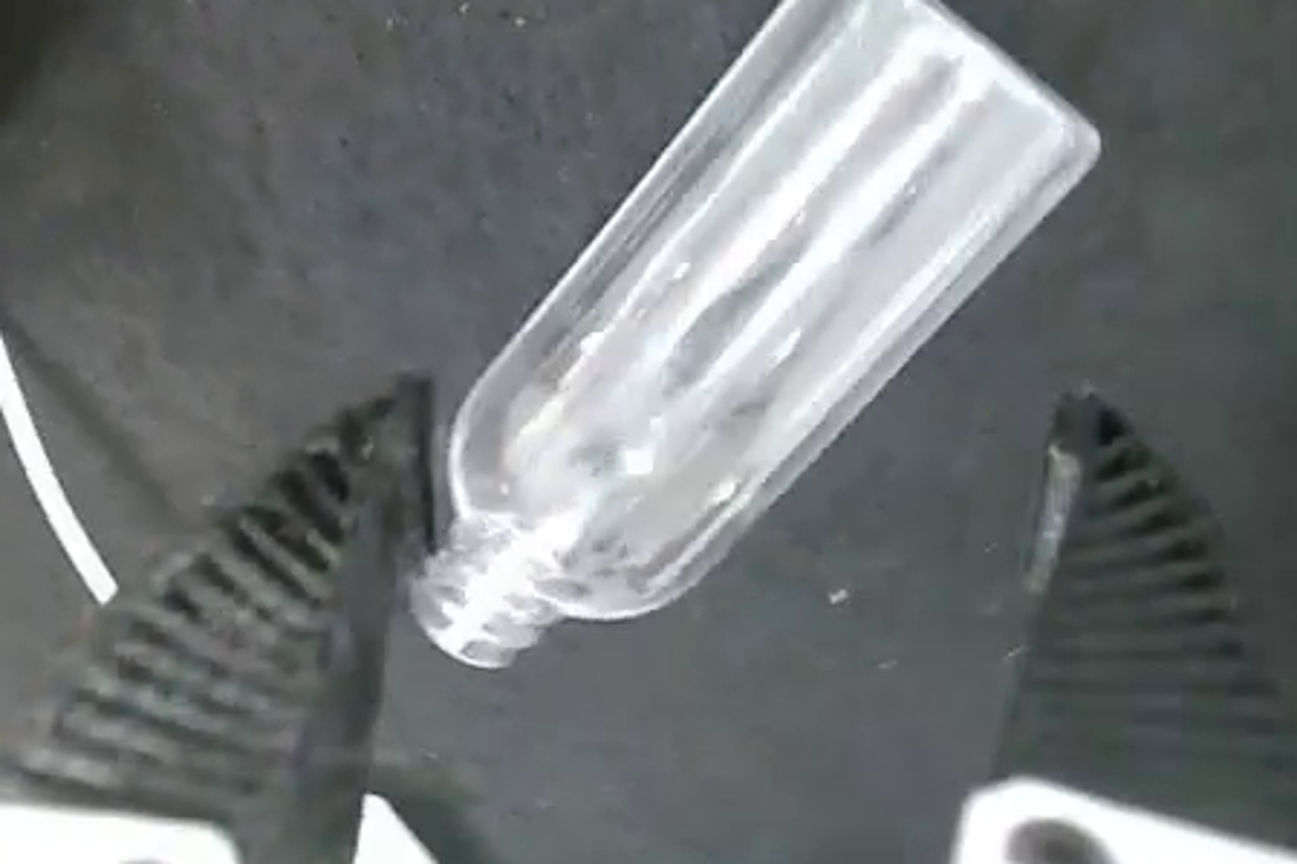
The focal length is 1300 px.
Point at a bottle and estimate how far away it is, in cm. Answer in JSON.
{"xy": [865, 163], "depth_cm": 18.8}
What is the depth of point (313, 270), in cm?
20.3
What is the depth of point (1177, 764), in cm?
8.2
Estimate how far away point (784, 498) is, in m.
0.21
